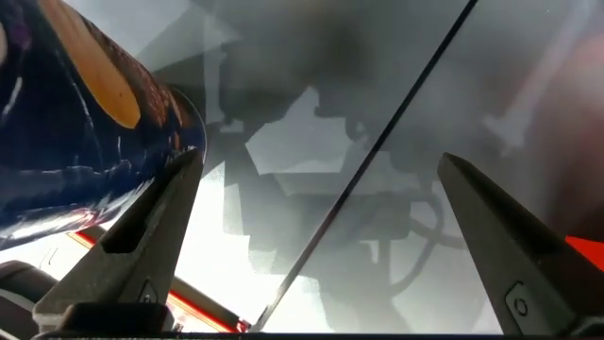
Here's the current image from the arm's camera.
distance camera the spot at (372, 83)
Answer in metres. 0.186 metres
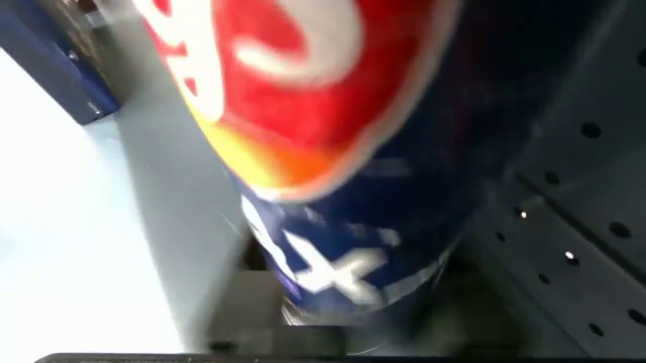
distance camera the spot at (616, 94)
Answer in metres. 0.078 metres
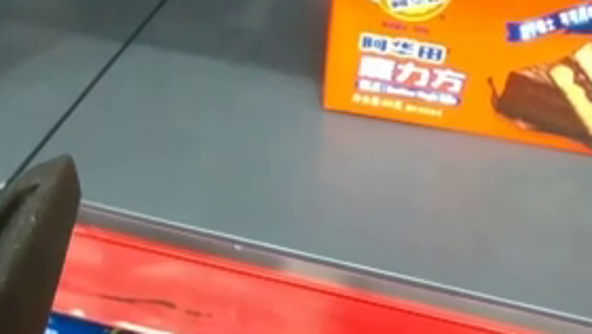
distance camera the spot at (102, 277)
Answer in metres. 0.280 metres
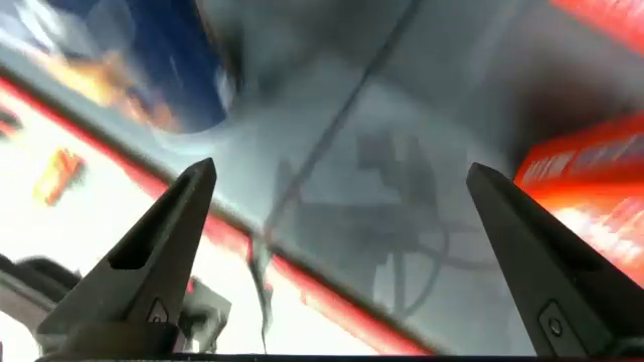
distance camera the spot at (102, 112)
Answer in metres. 0.217 metres
